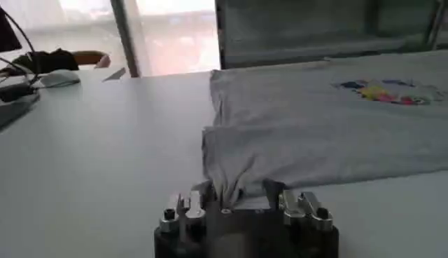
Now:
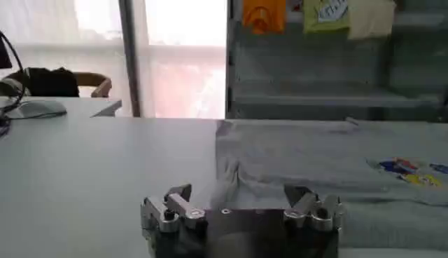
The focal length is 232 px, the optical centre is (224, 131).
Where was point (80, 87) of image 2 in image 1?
[80, 66]
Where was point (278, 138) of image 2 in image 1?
[262, 78]
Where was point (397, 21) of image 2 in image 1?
out of view
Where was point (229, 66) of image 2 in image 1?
[219, 28]
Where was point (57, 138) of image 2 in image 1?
[80, 97]
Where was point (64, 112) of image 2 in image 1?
[78, 80]
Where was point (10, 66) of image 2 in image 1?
[19, 47]
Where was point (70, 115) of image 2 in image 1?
[83, 83]
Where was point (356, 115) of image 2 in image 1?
hidden
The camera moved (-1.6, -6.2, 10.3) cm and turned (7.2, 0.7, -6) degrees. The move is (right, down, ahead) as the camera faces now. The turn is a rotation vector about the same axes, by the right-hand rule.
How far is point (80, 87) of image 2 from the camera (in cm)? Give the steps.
In image 1: (80, 66)
Lens distortion: small
Without the rotation = (80, 66) rotated by (-7.2, -0.7, 6) degrees = (86, 82)
Parallax in x = 86 - 80 = 6 px, too small to triangulate
Estimated depth: about 164.5 cm
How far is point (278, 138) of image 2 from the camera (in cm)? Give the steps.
In image 1: (262, 78)
Lens distortion: small
Without the rotation = (262, 78) rotated by (-7.2, -0.7, 6) degrees = (262, 112)
Parallax in y = 112 - 138 = -26 px
Pixels from centre = 112 - 131 = -19 px
Depth = (focal length * move down - pixels from centre * move ahead) / parallax = (232 * (-6.2) - (-19) * 10.3) / (-26) = (-1438.4 - (-195.7)) / (-26) = -1242.7 / (-26) = 47.8 cm
